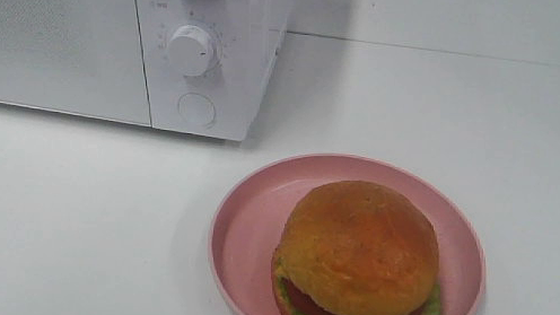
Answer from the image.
Operator: If the burger is pushed straight away from the round button @ [198, 110], which way does the burger slide in the image, left or right?
A: right
B: left
Robot: A
Operator: If this photo were printed on clear film and viewed from the front, would the burger be on the left or right of the dial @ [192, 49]?
A: left
B: right
Robot: B
Operator: If you wanted to hide one of these under the other, which would go underneath, the round button @ [198, 110] or the burger?
A: the round button
B: the burger
Robot: A
Operator: Would the burger overhang the gripper less than the round button @ [198, 110] does?
A: no
B: yes
Robot: A
Operator: If the dial were pushed a little toward the right edge of the frame, would it get farther from the centre?
A: yes
B: no
Robot: B
